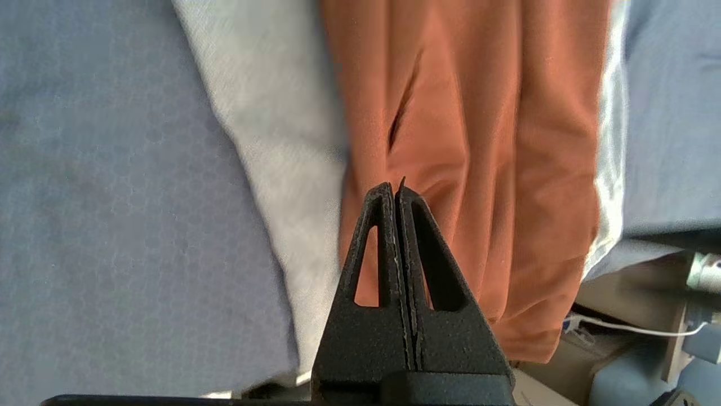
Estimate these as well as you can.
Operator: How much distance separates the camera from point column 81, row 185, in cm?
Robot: 16.3 cm.
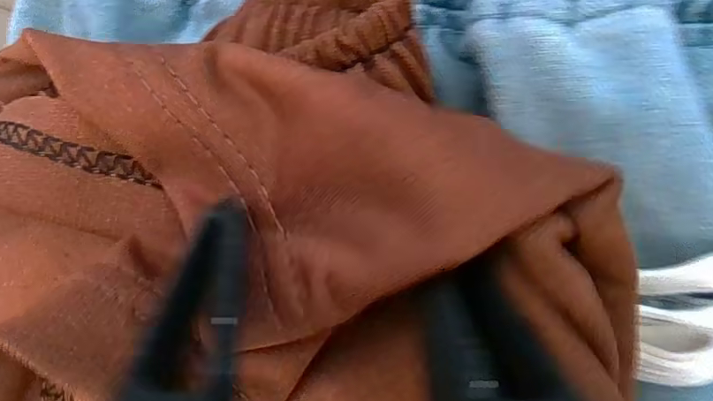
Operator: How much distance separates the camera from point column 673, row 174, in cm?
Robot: 14.3 cm.
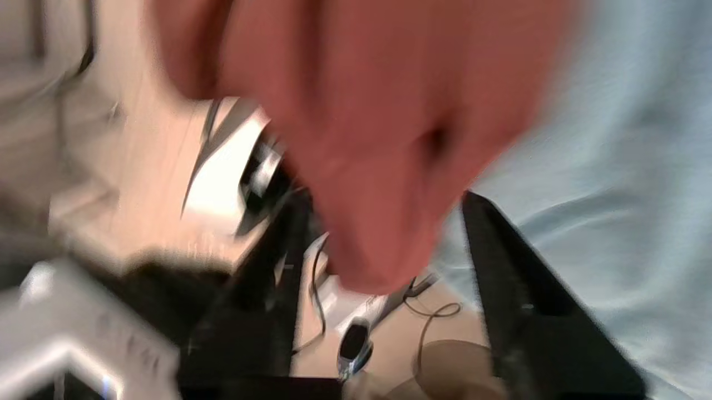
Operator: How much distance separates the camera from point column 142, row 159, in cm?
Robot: 129.1 cm.
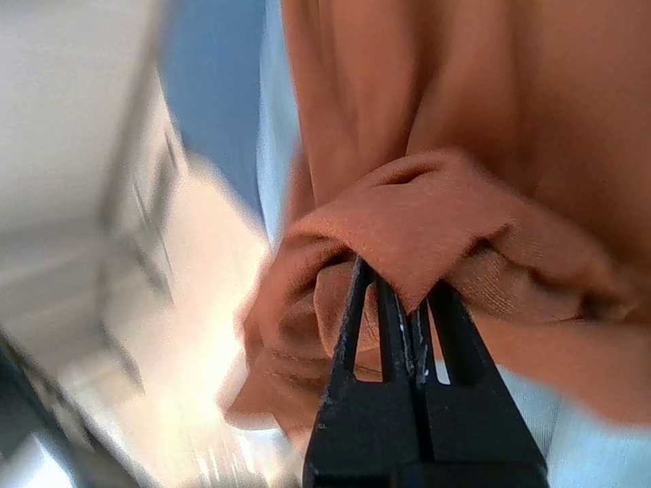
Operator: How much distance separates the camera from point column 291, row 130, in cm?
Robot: 27.3 cm.
